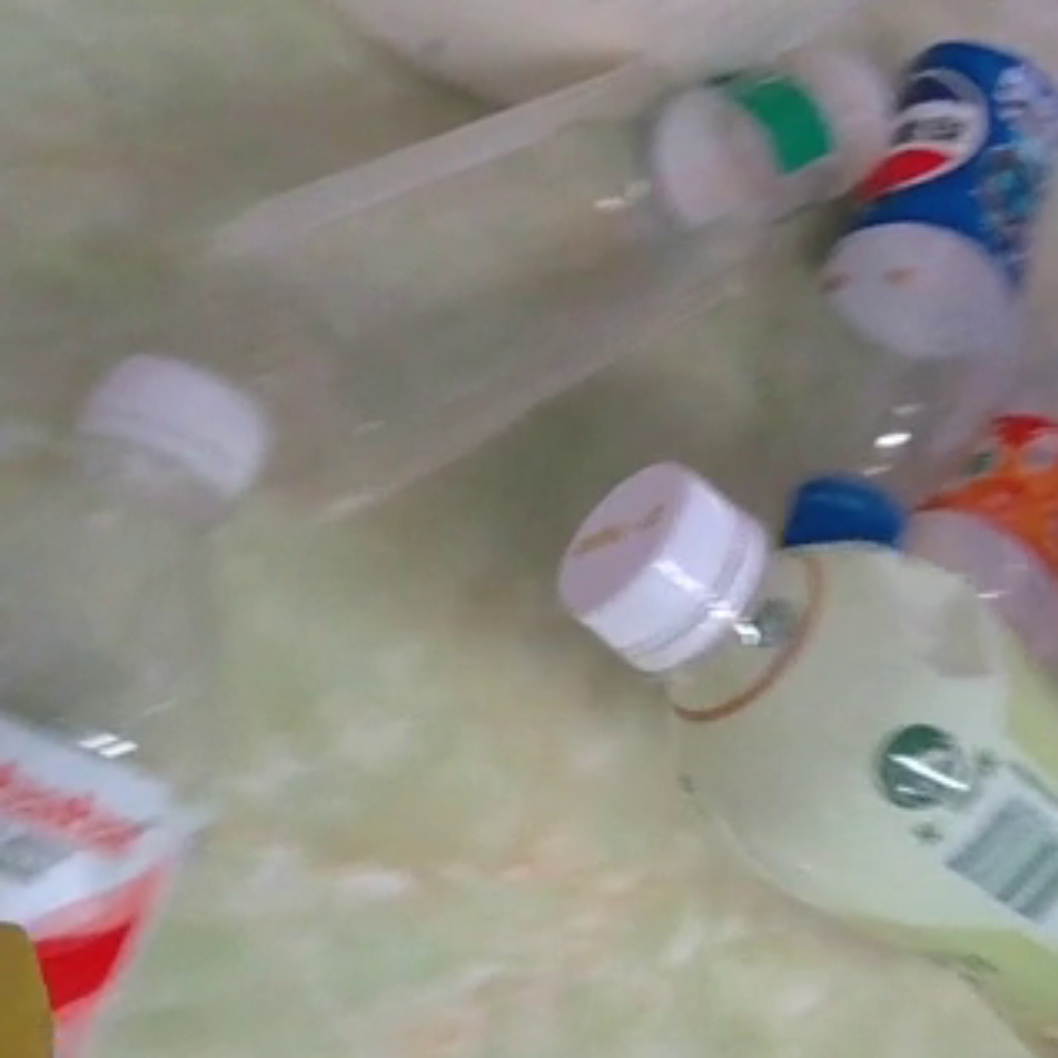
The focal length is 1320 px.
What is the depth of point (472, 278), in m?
0.331
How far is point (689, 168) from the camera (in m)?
0.348
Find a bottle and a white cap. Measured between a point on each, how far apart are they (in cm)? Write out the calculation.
Bottle: at (872, 745), depth ≈ 20.1 cm
White cap: at (665, 562), depth ≈ 19.8 cm
Offset across the image ≈ 4.2 cm
Depth offset = 20.1 − 19.8 = 0.3 cm
Distance = √(offset across the image² + depth offset²) = √(4.2² + 0.3²) = 4.2 cm
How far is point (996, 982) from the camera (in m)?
0.221
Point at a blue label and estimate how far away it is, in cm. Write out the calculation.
Location: (986, 118)
Opposite edges: (896, 127), (1049, 185)
Size in pixels = √((1049 − 896)² + (185 − 127)²) = 164 px
Physical size ≈ 4.8 cm
Distance from the camera = focal length × physical size ÷ size in pixels = 1320 × 4.8 ÷ 164 = 38.6 cm
